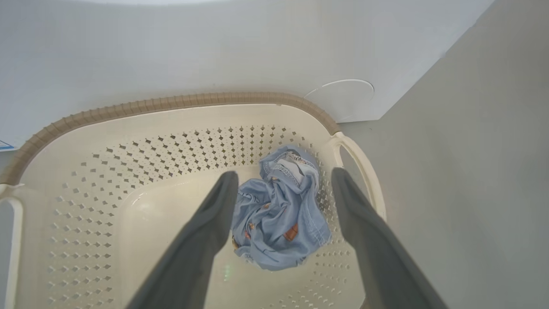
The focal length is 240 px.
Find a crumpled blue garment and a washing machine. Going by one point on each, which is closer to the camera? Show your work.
Crumpled blue garment: pixel (278, 215), depth ≈ 24.1 cm
Washing machine: pixel (176, 47), depth ≈ 18.9 cm
Depths: 18.9 < 24.1
Closer: washing machine
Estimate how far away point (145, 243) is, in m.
0.29
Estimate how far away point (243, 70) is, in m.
0.23
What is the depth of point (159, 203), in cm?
31.0
